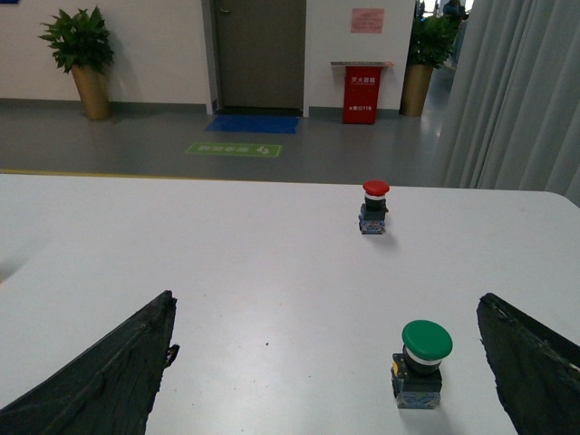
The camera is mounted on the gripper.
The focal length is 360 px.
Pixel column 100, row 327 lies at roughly 0.38 m from the camera.
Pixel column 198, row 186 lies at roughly 0.68 m from the camera.
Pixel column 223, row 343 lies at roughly 0.36 m from the camera.
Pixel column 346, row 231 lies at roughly 0.54 m from the camera.
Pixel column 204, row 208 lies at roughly 0.60 m from the camera.
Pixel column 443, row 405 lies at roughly 0.30 m from the camera.
